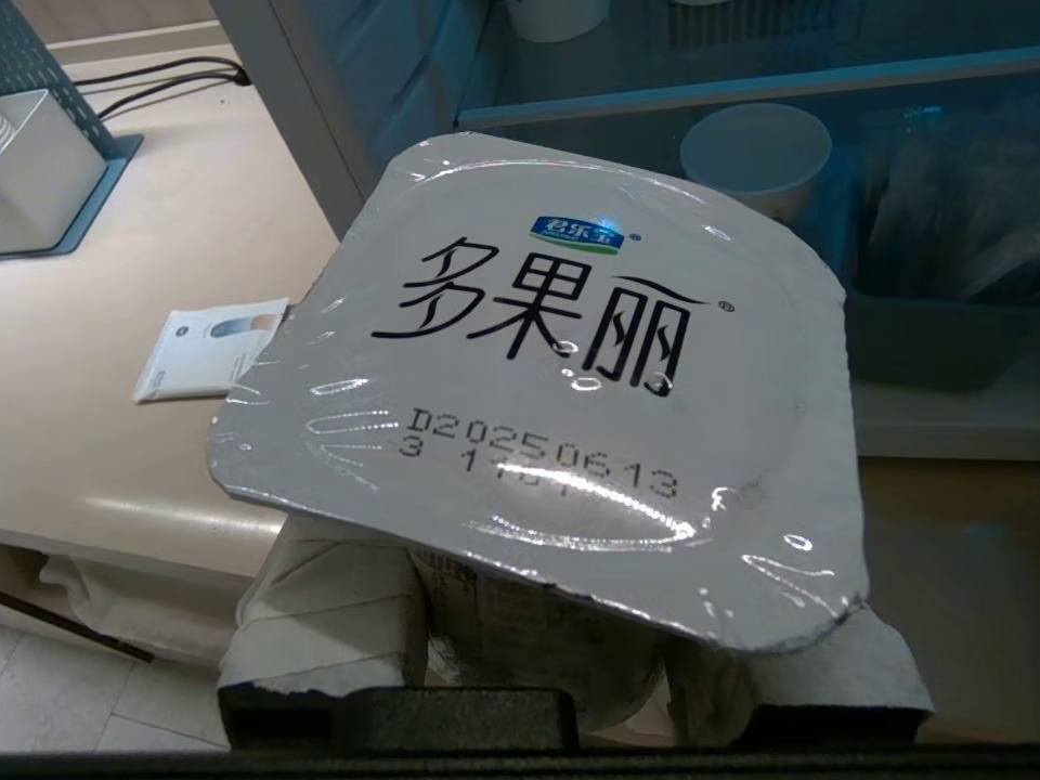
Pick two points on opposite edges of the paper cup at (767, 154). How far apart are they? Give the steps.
Actual size ≈ 7.3 cm
Edges: (698, 122), (817, 178)
Size in pixels = √((817 - 698)² + (178 - 122)²) = 132 px
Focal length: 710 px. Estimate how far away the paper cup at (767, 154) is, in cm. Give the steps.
Distance from the camera = focal length × actual size / size in pixels = 710 × 7.3 / 132 = 39.3 cm
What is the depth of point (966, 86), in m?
0.304
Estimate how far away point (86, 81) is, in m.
0.966
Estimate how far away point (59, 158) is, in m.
0.762
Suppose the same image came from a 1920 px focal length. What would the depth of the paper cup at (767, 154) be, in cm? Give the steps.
Distance from the camera = focal length × actual size / size in pixels = 1920 × 7.3 / 132 = 106.2 cm
